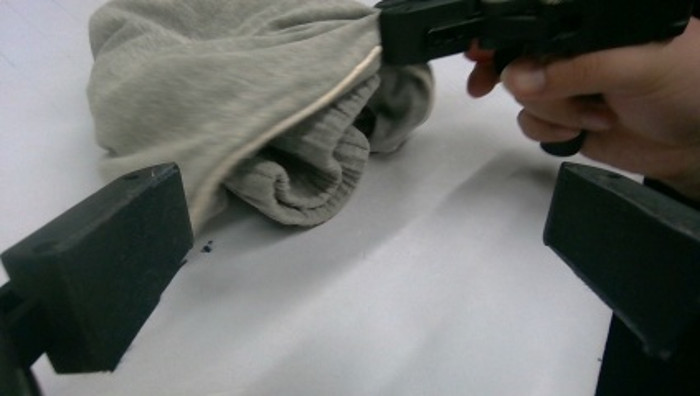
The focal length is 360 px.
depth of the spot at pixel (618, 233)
Around 0.068 m.
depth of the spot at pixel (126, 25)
Around 0.157 m.
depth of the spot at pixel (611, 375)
Around 0.144 m.
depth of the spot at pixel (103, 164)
Around 0.138 m.
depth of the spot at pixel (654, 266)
Around 0.061 m.
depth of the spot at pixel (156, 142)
Around 0.136 m.
